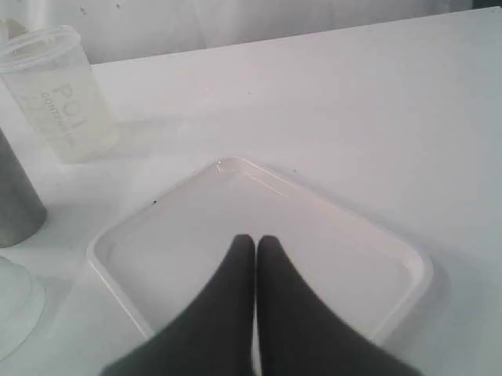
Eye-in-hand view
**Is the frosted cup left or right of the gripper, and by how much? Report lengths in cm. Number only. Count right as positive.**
-20.9

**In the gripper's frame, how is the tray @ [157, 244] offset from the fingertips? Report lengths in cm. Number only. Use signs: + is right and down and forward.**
-8.3, 10.9, 20.4

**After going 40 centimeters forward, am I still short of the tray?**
Nope.

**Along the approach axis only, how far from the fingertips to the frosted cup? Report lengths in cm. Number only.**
34.1

